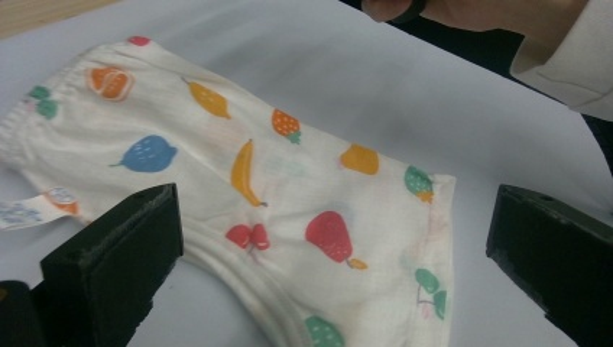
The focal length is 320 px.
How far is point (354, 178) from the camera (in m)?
0.232
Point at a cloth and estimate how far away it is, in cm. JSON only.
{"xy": [289, 188], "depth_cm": 21.6}
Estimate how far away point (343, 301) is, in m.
0.173
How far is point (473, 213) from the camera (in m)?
0.238
